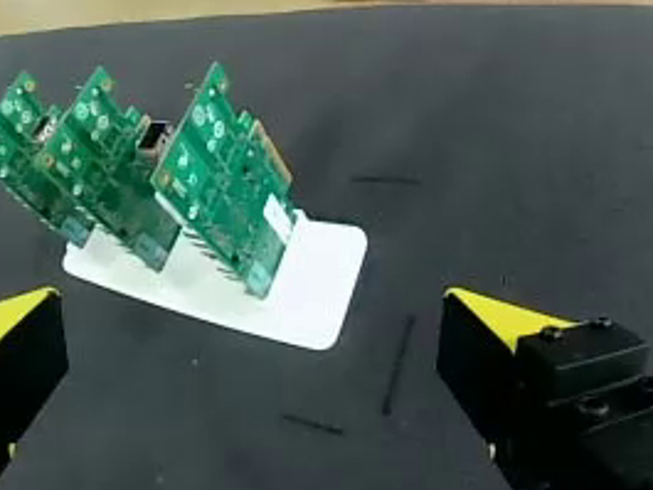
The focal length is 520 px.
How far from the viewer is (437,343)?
0.274 metres

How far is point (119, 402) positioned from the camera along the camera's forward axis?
12.16 inches

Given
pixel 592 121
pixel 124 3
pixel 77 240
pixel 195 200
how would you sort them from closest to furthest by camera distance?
pixel 195 200, pixel 592 121, pixel 77 240, pixel 124 3

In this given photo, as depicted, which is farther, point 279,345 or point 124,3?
point 124,3

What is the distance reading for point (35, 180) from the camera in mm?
292

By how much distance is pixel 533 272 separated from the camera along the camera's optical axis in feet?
0.905

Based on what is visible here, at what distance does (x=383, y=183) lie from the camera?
33.5cm

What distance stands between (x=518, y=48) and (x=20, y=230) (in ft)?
1.473

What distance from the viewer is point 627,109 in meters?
0.300

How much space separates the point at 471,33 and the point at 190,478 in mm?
369

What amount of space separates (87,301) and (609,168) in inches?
14.37

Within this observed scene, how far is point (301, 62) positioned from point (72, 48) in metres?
0.341

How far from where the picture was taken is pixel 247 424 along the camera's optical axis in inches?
11.07

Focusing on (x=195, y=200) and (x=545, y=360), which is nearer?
(x=545, y=360)

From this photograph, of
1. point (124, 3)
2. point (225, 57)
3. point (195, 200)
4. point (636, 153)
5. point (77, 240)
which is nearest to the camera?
point (195, 200)

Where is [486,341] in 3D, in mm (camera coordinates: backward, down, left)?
(-97, 20, -31)

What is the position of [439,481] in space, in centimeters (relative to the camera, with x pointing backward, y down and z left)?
(-23.8, 12.1, -5.7)

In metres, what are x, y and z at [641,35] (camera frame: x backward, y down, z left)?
(-0.320, -0.140, -0.245)

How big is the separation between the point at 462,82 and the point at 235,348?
238 millimetres

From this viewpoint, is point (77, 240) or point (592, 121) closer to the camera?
point (592, 121)

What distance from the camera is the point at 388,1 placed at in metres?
1.554

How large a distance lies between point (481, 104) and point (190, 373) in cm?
25.9

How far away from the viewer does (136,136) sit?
0.272 meters
